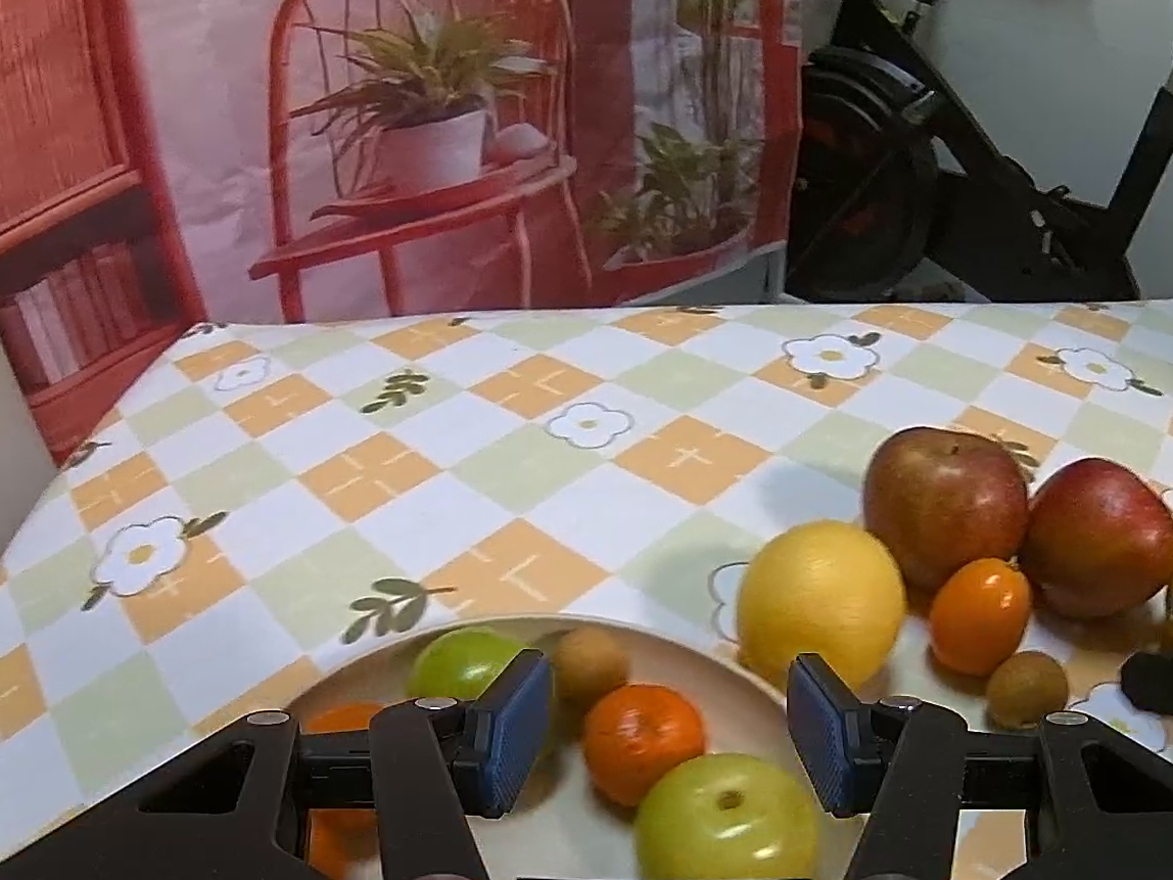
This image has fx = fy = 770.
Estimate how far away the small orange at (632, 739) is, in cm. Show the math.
True size ≈ 3.5 cm
Edge pixels: (589, 774), (685, 699)
Apparent size = sqrt((685 - 589)^2 + (774 - 699)^2) = 122 px
Depth = focal length * true size / apparent size = 770 * 3.5 / 122 = 22.1 cm
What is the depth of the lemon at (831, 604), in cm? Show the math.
True size ≈ 5.4 cm
Edge pixels: (738, 604), (905, 604)
Apparent size = 905 - 738 = 167 px
Depth = focal length * true size / apparent size = 770 * 5.4 / 167 = 24.9 cm
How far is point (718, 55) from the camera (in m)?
1.047
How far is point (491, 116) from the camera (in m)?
0.829
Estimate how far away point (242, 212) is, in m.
0.656
